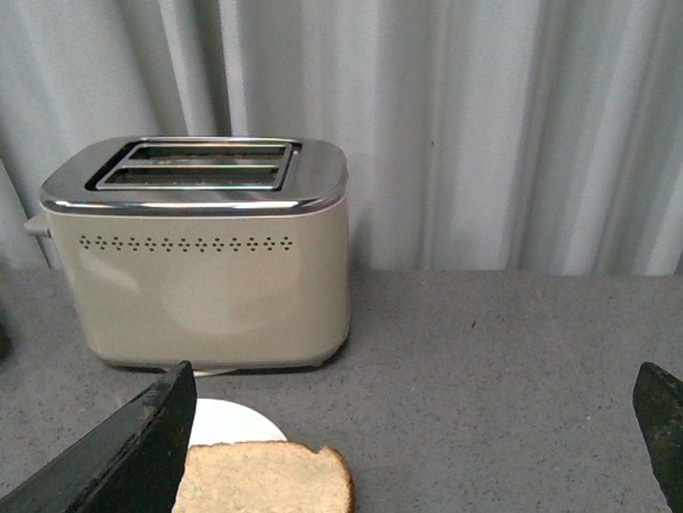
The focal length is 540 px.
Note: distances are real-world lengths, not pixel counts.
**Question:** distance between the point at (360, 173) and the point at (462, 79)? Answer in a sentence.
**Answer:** The direct distance between the point at (360, 173) and the point at (462, 79) works out to 154 mm.

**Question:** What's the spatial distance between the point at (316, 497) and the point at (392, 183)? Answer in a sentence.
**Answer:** The distance separating the point at (316, 497) and the point at (392, 183) is roughly 380 mm.

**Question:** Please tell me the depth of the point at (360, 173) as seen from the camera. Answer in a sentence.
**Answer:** The camera is separated from the point at (360, 173) by 628 mm.

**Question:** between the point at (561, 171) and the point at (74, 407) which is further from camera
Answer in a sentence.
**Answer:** Depth comparison of the point at (561, 171) and the point at (74, 407): the farther is the point at (561, 171).

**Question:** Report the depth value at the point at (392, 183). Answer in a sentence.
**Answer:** The distance between the lens and the point at (392, 183) is 635 mm.

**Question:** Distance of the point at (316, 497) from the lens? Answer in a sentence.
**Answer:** The point at (316, 497) has a depth from the camera of 360 mm.

